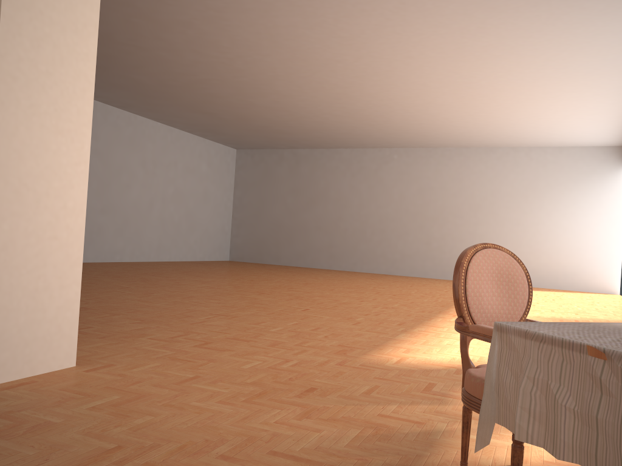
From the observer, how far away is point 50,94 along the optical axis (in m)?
3.12

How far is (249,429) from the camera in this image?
98.1 inches

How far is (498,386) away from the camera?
1.62 metres

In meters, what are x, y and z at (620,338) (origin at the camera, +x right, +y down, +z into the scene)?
(0.84, 0.27, 1.47)

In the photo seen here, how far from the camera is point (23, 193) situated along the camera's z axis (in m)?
3.00

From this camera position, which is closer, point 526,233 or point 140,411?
point 140,411

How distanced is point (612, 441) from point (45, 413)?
2348mm

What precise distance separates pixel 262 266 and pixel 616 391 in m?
15.7

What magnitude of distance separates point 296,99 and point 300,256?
7.29 m

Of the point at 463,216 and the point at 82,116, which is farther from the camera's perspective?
the point at 463,216

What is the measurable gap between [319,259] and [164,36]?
1044 centimetres

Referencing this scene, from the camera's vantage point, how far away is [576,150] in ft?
49.0

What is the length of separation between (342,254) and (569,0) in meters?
11.8

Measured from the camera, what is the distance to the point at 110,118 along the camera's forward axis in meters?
13.7

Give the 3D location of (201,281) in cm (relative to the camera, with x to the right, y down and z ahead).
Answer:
(-207, 79, 1015)

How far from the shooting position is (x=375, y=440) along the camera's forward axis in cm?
246

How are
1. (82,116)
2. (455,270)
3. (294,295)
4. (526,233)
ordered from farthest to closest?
(526,233) → (294,295) → (82,116) → (455,270)

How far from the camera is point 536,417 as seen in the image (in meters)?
1.47

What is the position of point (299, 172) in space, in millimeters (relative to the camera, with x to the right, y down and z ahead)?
(-402, -2275, 18293)

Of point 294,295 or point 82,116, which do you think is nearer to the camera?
point 82,116

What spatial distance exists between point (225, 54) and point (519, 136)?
8.54 metres

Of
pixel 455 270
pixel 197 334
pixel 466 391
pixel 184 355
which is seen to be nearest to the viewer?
pixel 466 391

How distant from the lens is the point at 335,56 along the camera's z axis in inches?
354
